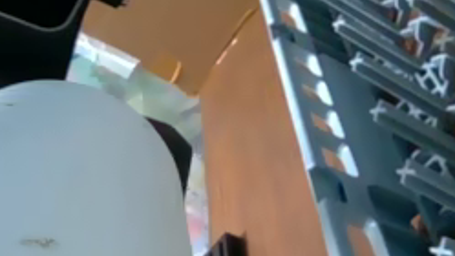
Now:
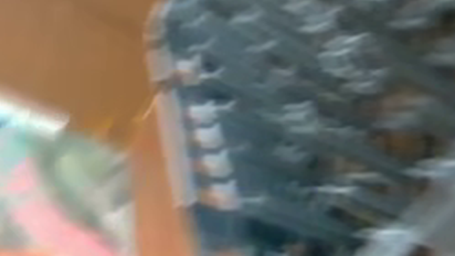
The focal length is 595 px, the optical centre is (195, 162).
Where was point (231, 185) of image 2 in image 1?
[348, 147]
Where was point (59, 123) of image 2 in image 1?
[132, 60]
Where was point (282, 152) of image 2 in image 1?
[416, 116]
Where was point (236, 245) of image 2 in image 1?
[362, 217]
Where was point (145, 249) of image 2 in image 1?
[220, 202]
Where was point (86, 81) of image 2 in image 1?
[169, 18]
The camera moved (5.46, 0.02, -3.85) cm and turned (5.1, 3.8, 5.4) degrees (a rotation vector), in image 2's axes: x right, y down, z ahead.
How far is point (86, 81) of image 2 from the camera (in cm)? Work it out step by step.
Match in image 1: (169, 18)
Lens distortion: small
With the camera's turn undone = (169, 18) rotated by (-5.1, -3.8, -5.4) degrees = (119, 77)
Parallax in x = 119 - 86 = 33 px
Pixels from centre = 119 - 195 = -76 px
Depth = (focal length * move right - pixels from centre * move ahead) / parallax = (595 * 5.46 - (-76) * (-3.85)) / 33 = (3248.7 - 292.6) / 33 = 2956.1 / 33 = 89.6 cm
